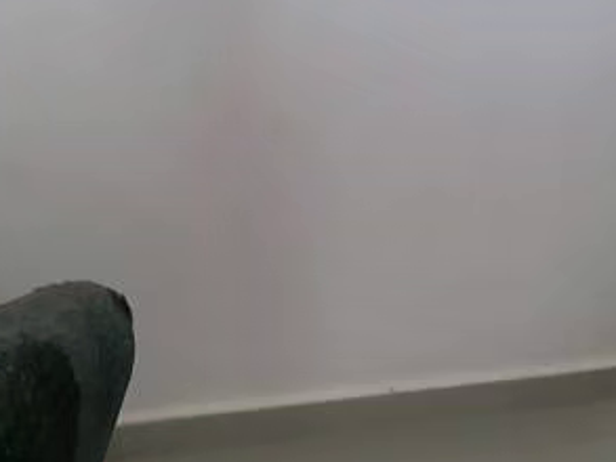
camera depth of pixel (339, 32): 82 cm
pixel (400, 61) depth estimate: 85 cm
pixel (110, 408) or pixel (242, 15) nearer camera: pixel (110, 408)
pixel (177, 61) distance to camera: 82 cm
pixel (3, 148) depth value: 85 cm
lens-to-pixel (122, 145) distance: 86 cm
